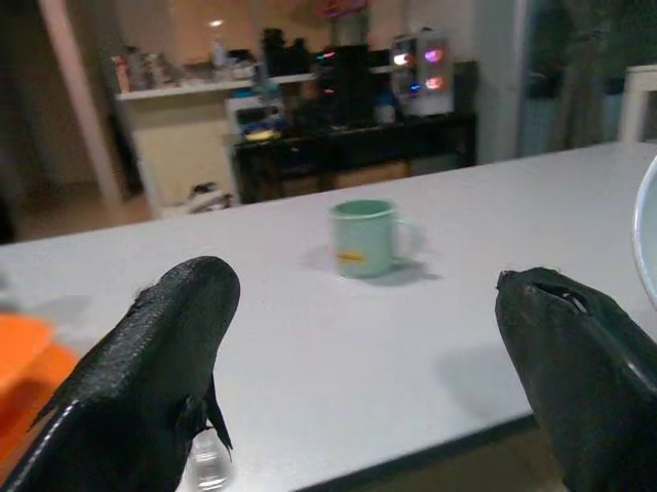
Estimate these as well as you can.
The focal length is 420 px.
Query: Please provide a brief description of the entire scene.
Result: The photo shows an indoor room with a white table in the foreground, viewed between two dark gripper fingers. A light green cup with a handle stands on the table, and an orange object is partly visible at the left edge. In the blurred background, there are cluttered surfaces and a computer case with glowing lights.
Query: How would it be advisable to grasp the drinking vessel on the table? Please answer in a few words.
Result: Gently, by the handle, keeping it upright.
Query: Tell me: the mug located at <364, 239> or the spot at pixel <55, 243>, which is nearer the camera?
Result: mug located at <364, 239>
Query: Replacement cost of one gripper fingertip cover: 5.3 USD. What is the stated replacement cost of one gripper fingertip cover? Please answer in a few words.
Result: 5.3 USD
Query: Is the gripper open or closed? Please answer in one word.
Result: Open
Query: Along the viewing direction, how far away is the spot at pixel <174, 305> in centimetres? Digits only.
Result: 7.3
